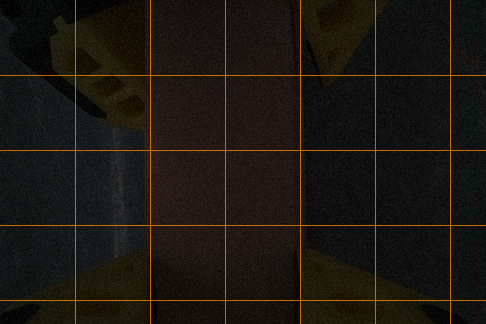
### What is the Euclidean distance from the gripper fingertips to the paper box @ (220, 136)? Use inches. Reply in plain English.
That's about 1.5 in.

